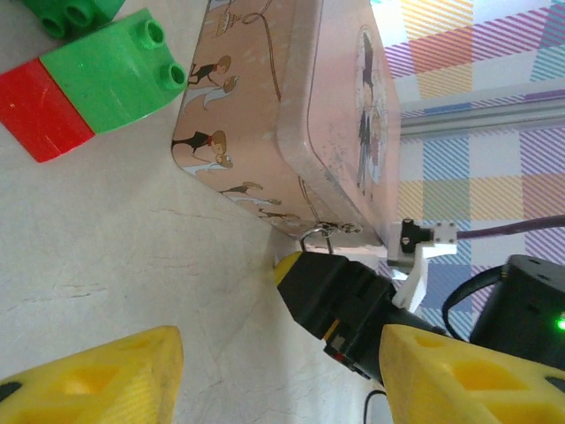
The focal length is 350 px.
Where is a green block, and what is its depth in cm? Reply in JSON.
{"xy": [118, 74], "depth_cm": 12.4}
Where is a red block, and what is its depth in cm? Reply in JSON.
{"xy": [38, 114], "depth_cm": 12.6}
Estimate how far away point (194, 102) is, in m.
0.202
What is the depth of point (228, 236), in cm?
24.8
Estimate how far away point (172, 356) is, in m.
0.085
